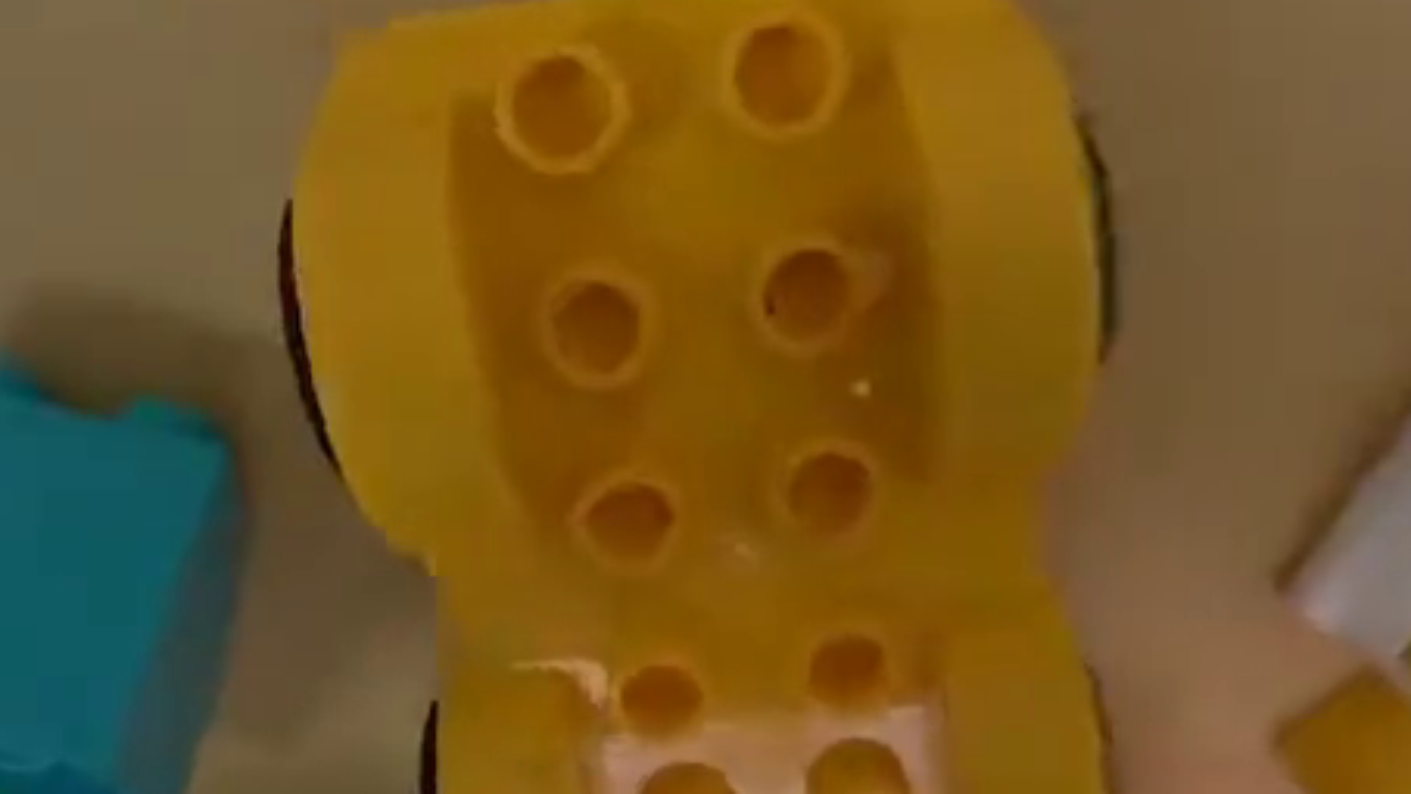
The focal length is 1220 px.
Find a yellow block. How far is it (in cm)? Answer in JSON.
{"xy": [702, 275], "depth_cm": 9.0}
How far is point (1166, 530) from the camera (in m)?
0.125
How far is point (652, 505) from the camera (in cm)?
9.6
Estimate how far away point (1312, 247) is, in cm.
11.5
